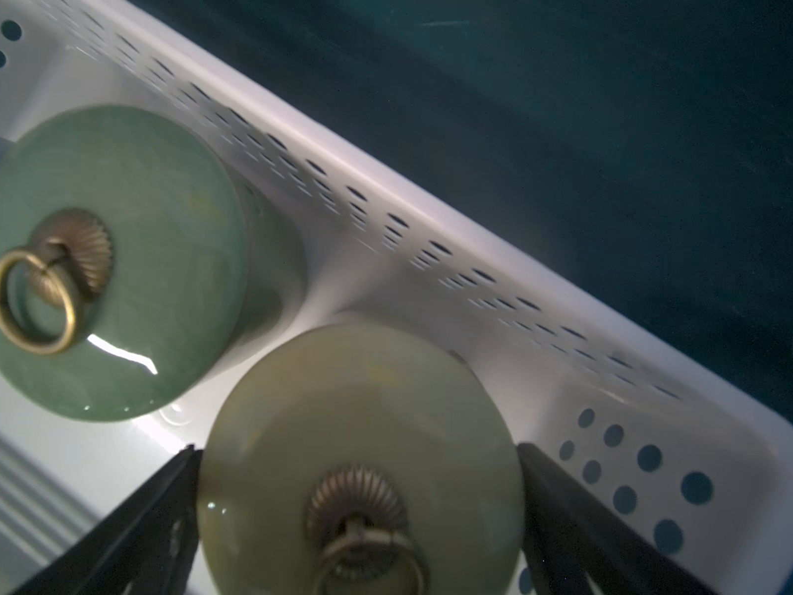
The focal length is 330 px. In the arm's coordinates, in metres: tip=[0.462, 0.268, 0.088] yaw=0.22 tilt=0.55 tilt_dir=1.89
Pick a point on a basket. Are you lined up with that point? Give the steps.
Basket: at (702, 469)
Spot straight below the gripper: (352, 474)
Gap right in the image: about 0.099 m
Gap up in the image: about 0.002 m
Image right, in the arm's axes = (cos(yaw), sin(yaw)) = (cos(0.22), sin(0.22)) = (0.976, 0.218)
Image up, in the arm's axes = (-sin(yaw), cos(yaw)) = (-0.218, 0.976)
Move = gap right * image right + gap up * image up = 0.099 * (0.976, 0.218) + 0.002 * (-0.218, 0.976) = (0.096, 0.024) m
New position = tip + move = (0.462, 0.268) + (0.096, 0.024) = (0.558, 0.292) m
Distance to move = sqrt(0.096^2 + 0.024^2) = 0.099 m
Lined up (within 0.02 m)? 0.099 >= 0.02, so no
